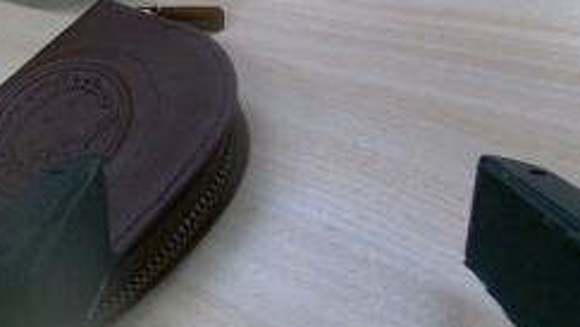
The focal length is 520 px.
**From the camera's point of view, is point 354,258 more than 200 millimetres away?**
no

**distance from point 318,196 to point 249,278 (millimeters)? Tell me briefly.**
Best guess: 31 millimetres.

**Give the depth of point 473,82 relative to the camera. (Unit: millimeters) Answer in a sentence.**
The camera is 165 millimetres from point 473,82.

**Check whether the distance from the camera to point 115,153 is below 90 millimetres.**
no

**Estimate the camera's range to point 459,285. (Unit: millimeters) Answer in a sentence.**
The depth is 136 millimetres.

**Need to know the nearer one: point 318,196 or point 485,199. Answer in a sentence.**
Point 485,199 is nearer.

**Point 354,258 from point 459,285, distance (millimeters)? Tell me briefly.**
Estimated: 27 millimetres.

